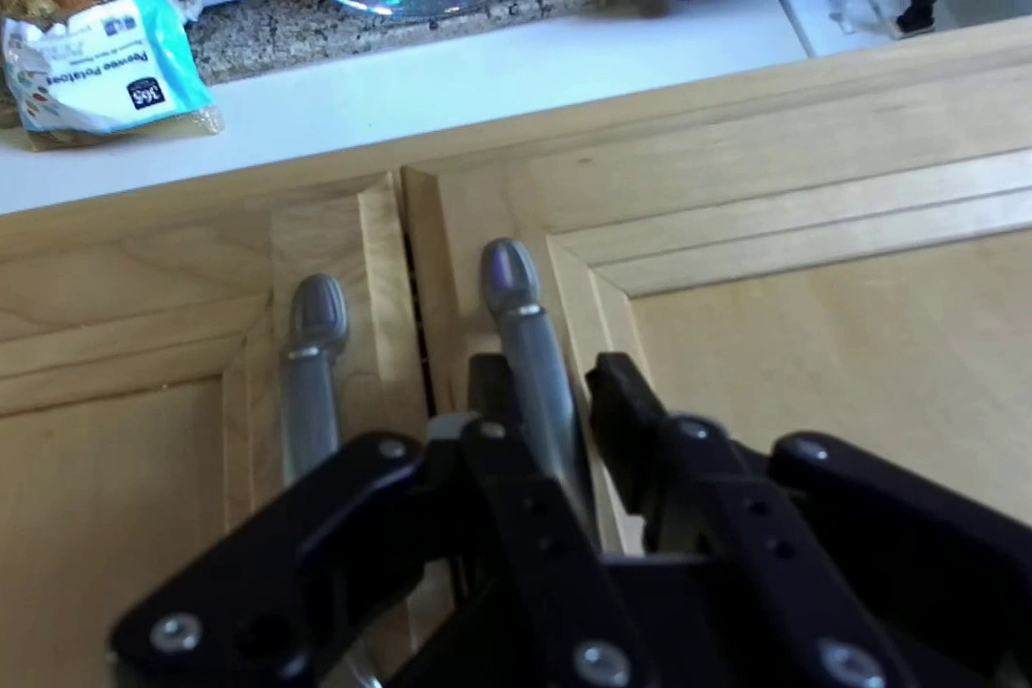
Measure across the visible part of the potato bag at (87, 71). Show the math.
True size: about 16.0 cm
Edge pixels: (8, 87), (191, 52)
Size in pixels = sqrt((191 - 8)^2 + (87 - 52)^2) = 186 px
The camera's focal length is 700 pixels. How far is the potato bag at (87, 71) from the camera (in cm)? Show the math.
Distance from the camera = focal length * true size / size in pixels = 700 * 16.0 / 186 = 60.2 cm
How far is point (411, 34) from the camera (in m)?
0.664
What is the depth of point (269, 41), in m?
0.673
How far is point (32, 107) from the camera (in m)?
0.625
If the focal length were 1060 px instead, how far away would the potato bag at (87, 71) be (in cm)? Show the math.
Distance from the camera = focal length * true size / size in pixels = 1060 * 16.0 / 186 = 91.2 cm
